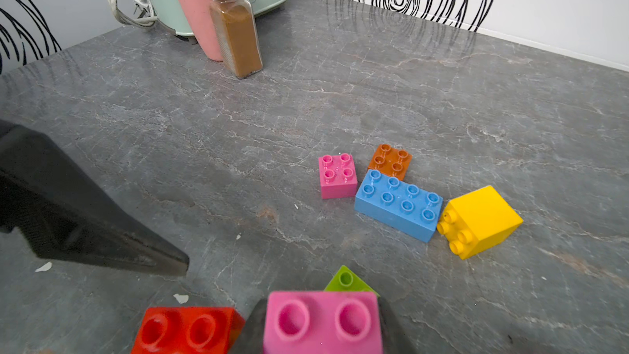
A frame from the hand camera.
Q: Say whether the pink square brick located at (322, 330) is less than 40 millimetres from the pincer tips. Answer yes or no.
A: yes
